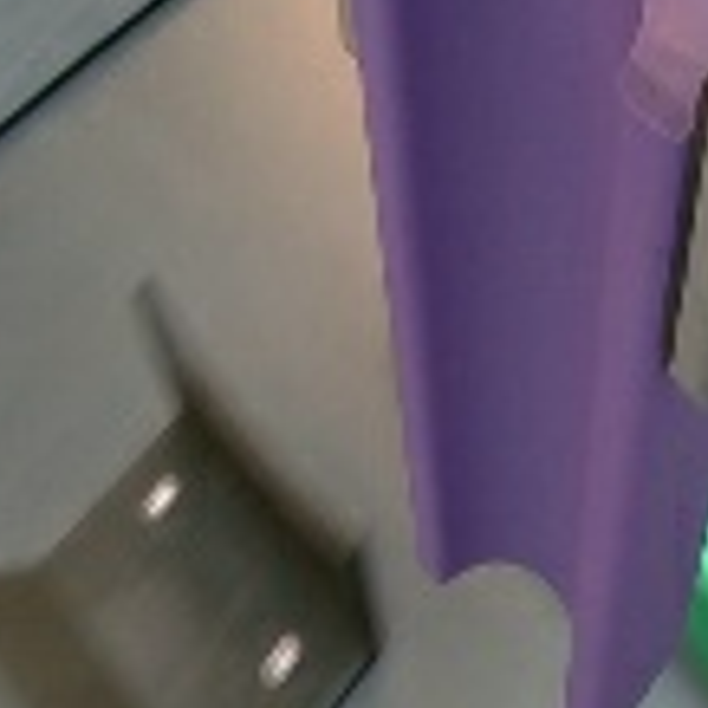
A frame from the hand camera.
1. depth from camera for the spot at pixel [334, 665]
About 394 mm
2. Report the depth value at the spot at pixel [48, 321].
About 487 mm
3. How far does the spot at pixel [250, 431] sit from the spot at pixel [48, 321]?
About 149 mm
4. I'd like the distance from the camera to the spot at pixel [159, 35].
About 559 mm
5. Tell me the distance between the spot at pixel [574, 392] and the spot at pixel [159, 35].
About 418 mm
6. How far from the spot at pixel [334, 665] is the spot at pixel [366, 399]?
About 94 mm
7. how much behind the spot at pixel [250, 431] is the spot at pixel [120, 334]
About 97 mm
